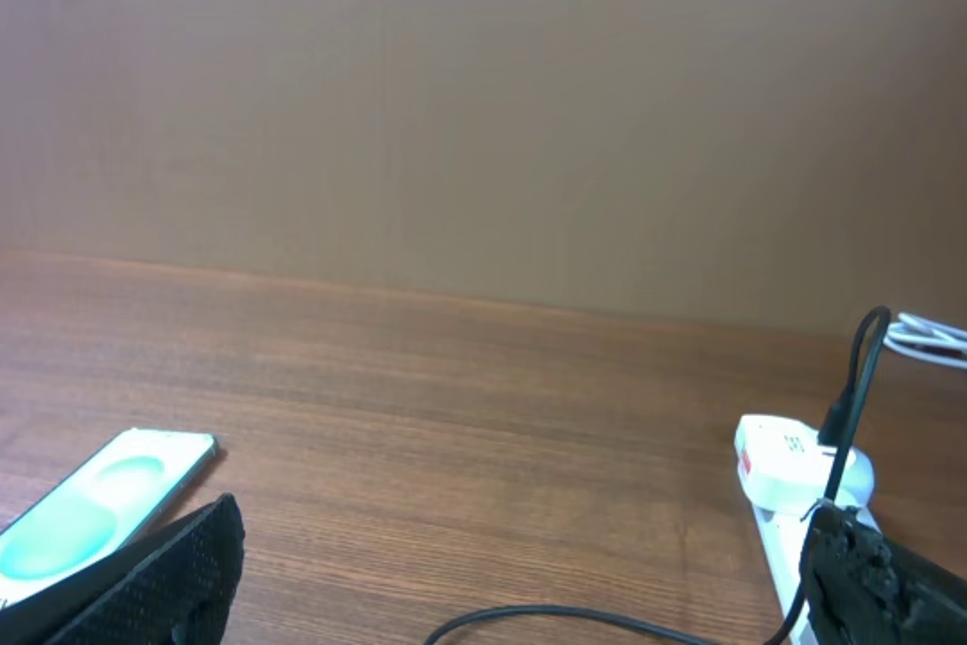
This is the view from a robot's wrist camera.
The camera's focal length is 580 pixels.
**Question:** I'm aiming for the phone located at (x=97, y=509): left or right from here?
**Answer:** left

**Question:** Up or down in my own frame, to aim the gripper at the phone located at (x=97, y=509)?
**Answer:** down

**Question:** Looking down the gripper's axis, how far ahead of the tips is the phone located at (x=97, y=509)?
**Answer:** 178 millimeters

